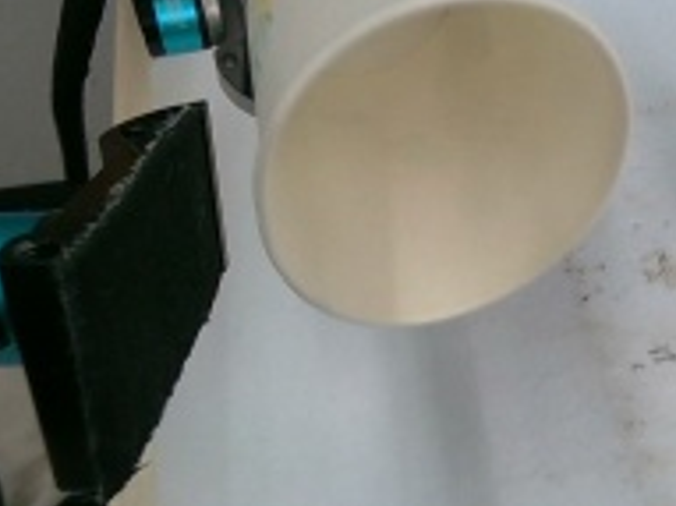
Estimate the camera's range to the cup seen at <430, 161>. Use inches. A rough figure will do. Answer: I'd say 7 inches.
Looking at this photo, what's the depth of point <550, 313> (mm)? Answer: I'd say 252 millimeters.
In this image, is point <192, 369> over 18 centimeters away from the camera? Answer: yes
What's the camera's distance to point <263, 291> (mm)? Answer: Roughly 266 millimeters from the viewpoint.
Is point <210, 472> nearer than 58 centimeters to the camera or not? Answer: yes
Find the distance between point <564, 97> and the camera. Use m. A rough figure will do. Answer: It's 0.14 meters away.
